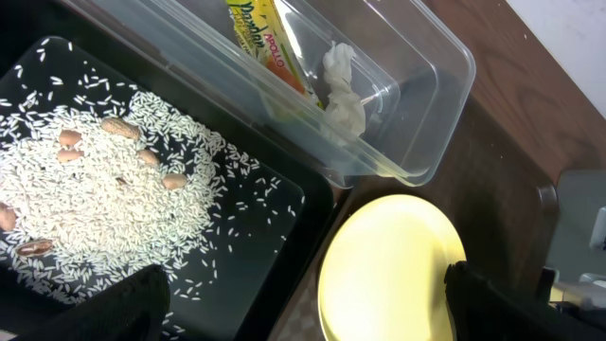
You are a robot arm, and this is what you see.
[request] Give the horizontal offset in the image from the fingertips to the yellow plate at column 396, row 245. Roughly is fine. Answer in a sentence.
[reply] The side-to-side move that centers the gripper on the yellow plate at column 396, row 245 is 10 cm to the right.
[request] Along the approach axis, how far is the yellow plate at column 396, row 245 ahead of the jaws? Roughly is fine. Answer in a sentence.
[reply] The forward distance from the fingertips along the approach axis to the yellow plate at column 396, row 245 is 20 cm.
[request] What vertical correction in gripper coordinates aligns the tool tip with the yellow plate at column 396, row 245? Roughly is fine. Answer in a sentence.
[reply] In the gripper frame, the vertical correction needed to align with the yellow plate at column 396, row 245 is 15 cm down.
